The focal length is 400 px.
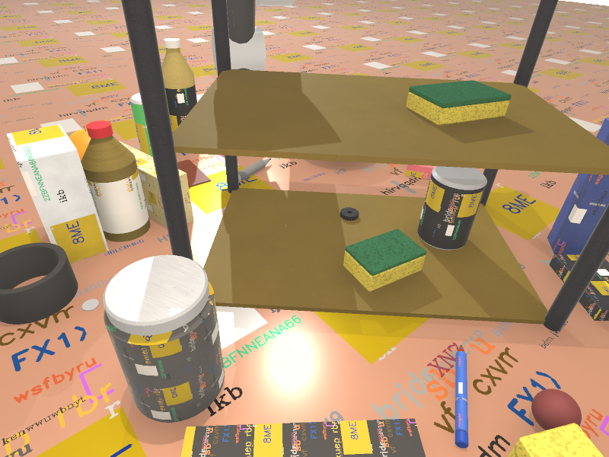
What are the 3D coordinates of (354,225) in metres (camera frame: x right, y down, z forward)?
(0.079, -0.004, 0.633)

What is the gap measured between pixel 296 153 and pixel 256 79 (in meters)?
0.242

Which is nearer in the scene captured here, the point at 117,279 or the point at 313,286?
the point at 117,279

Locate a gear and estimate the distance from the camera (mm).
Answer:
(349, 214), 645 mm

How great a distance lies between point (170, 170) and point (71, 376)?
0.236 meters

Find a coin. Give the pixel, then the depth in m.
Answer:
(90, 305), 0.484 m

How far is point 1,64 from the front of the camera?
1336 mm

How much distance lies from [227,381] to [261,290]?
12.8cm

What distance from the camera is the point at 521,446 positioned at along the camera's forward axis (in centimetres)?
33.0

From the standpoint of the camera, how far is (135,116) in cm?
74.8

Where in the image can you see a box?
(59, 190)

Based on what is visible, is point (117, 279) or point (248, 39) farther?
point (248, 39)

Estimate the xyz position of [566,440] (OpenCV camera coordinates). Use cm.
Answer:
(21.8, 17.6, 33.1)

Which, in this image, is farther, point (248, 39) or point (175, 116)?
point (175, 116)

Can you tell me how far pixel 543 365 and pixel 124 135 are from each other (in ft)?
2.921

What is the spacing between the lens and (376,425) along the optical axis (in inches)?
14.18

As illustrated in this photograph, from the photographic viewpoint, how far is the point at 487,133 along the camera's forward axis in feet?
1.394

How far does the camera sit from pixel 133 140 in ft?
2.887

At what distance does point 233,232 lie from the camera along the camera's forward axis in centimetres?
60.6

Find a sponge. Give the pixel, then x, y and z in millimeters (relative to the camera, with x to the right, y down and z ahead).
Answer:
(384, 259), at (103, 40, 515)

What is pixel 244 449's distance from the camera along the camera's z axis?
33.9 centimetres
